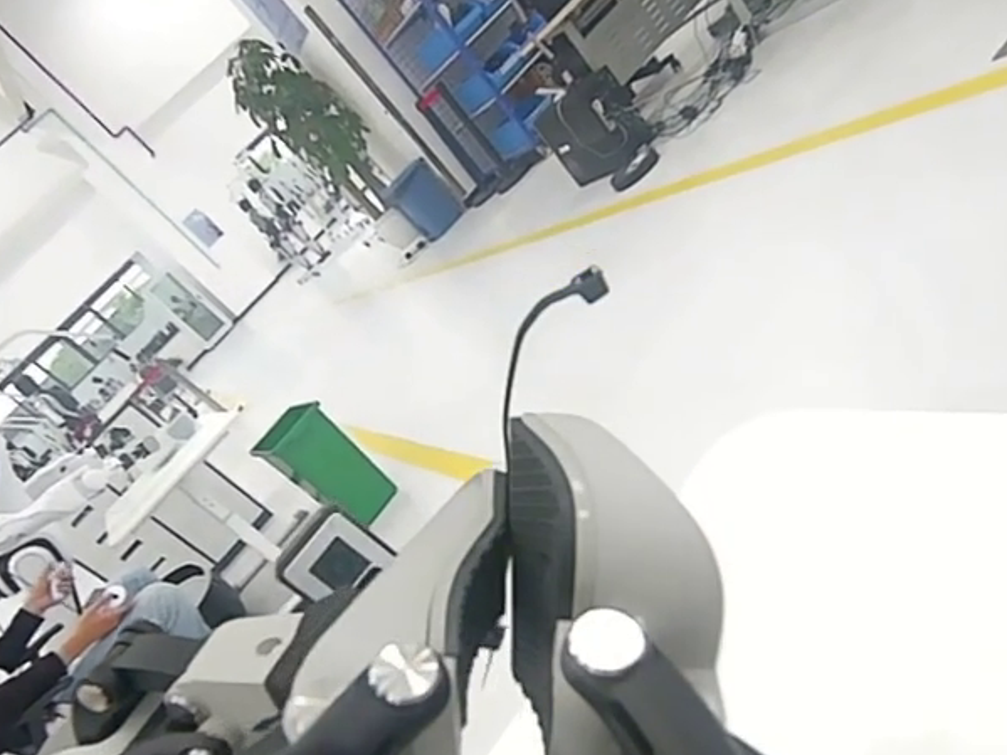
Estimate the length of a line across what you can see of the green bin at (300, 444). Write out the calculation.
Real size ≈ 49.0 cm
Edges: (274, 420), (388, 504)
Size in pixels = √((388 - 274)² + (504 - 420)²) = 142 px
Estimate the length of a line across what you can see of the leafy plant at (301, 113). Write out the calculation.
Real size ≈ 130.7 cm
Edges: (232, 56), (379, 177)
Size in pixels = √((379 - 232)² + (177 - 56)²) = 190 px
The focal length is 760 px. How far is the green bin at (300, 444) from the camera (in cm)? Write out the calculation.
Distance = focal length × real size / size in pixels = 760 × 49.0 / 142 = 262.3 cm
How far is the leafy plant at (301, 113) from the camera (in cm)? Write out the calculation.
Distance = focal length × real size / size in pixels = 760 × 130.7 / 190 = 522.8 cm
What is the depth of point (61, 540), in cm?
275.2
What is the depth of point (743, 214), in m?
2.405
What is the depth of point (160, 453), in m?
2.890
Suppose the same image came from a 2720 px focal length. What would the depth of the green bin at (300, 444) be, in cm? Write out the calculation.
Distance = focal length × real size / size in pixels = 2720 × 49.0 / 142 = 938.6 cm
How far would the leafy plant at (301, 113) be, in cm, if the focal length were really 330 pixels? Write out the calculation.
Distance = focal length × real size / size in pixels = 330 × 130.7 / 190 = 227.0 cm
